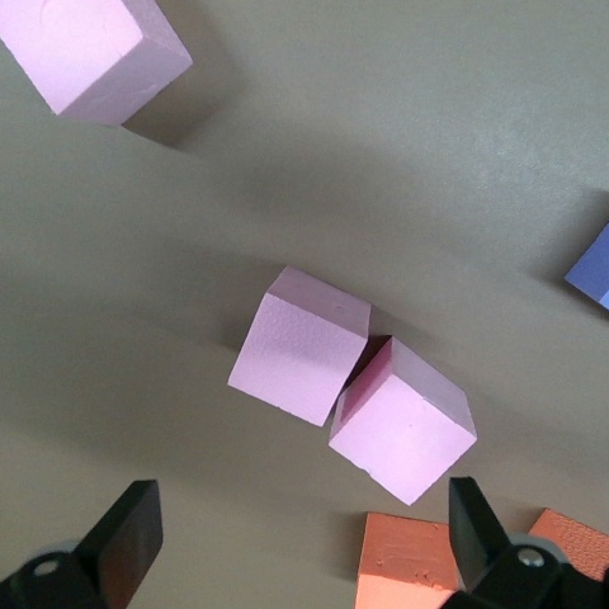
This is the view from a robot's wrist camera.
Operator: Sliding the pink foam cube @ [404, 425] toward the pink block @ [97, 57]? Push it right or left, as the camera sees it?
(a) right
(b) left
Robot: b
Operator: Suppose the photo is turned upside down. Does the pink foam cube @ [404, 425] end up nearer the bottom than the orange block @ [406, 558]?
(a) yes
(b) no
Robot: a
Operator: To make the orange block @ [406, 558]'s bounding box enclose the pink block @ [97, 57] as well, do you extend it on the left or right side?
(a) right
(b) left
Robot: b
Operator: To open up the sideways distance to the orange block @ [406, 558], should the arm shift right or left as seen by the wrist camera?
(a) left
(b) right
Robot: a
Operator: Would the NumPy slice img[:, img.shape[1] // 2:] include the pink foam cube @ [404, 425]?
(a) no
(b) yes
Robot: b
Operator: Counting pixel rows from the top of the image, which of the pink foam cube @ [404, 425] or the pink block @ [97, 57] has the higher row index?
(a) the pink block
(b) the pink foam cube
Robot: b
